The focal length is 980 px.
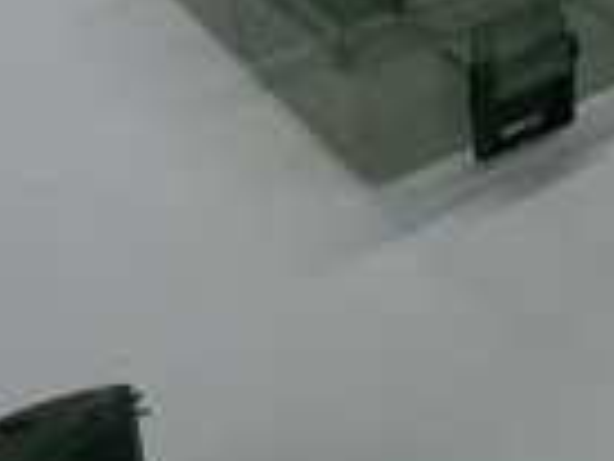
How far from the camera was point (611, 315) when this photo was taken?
19.7 cm

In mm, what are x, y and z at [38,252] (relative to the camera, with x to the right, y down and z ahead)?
(-57, 6, 233)

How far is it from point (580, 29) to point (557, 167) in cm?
3.3

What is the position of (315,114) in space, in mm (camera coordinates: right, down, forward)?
(3, -28, 247)

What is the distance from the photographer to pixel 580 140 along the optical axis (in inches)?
9.45

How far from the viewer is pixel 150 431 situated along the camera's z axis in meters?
0.19

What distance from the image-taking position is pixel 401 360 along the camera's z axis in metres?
0.20

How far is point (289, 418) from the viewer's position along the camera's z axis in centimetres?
18.9

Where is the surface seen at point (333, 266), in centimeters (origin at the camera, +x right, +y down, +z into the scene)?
(0.6, 0.8, 21.8)

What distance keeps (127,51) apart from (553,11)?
0.415 ft

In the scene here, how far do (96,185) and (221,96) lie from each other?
42mm

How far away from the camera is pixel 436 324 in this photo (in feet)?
0.66

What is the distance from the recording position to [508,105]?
0.710ft

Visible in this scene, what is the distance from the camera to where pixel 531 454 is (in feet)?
0.57

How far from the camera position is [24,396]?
202 millimetres

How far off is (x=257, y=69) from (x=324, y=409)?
4.51 inches

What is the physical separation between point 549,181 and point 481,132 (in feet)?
0.08

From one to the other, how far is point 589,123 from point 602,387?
8.6cm
